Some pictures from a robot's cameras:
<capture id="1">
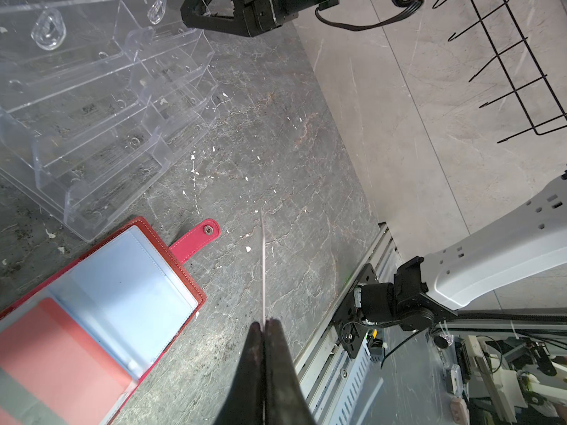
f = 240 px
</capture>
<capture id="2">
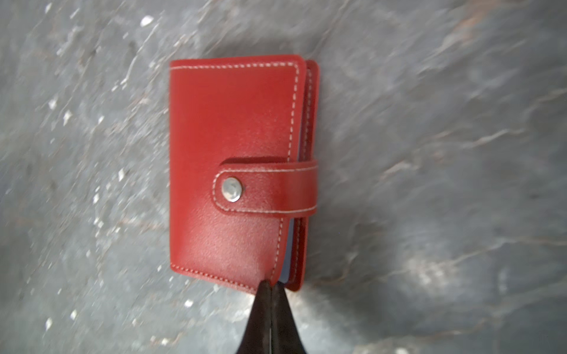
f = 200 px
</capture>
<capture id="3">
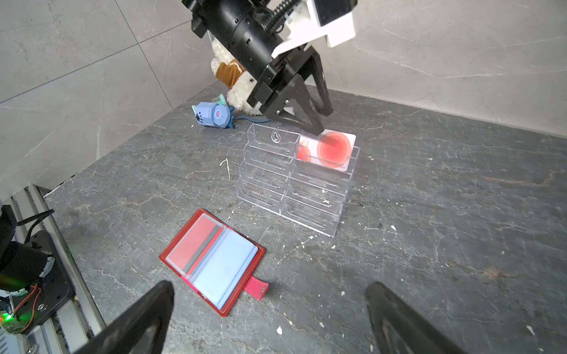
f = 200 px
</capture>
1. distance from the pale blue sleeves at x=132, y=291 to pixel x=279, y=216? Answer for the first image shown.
22.6 centimetres
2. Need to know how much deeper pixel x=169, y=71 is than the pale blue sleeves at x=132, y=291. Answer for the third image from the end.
9.5 centimetres
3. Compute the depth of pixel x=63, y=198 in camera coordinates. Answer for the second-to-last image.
18.0 centimetres
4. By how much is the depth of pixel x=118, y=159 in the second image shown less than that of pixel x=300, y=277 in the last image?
14.6 centimetres
